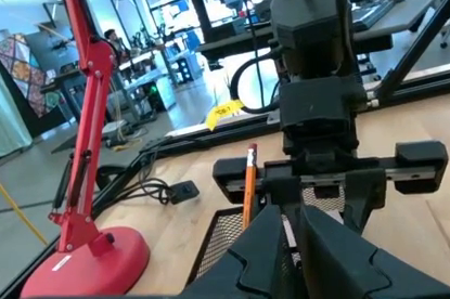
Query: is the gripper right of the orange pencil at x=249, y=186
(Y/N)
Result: Y
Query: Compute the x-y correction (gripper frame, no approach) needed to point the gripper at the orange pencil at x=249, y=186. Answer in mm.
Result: 14 millimeters to the left, 56 millimeters down
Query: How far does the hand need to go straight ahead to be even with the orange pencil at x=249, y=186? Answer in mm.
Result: about 142 millimeters
